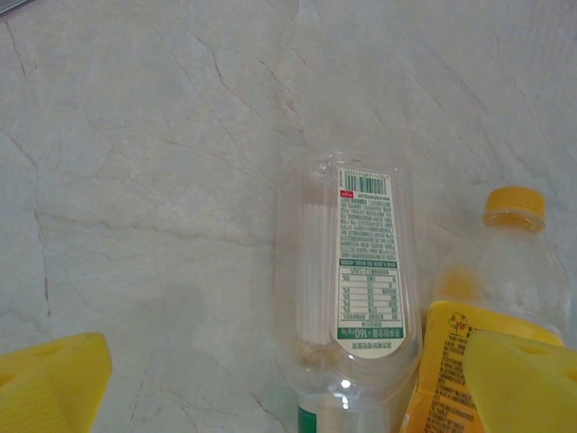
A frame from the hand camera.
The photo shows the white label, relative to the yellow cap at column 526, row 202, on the left.
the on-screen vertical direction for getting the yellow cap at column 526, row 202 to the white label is down
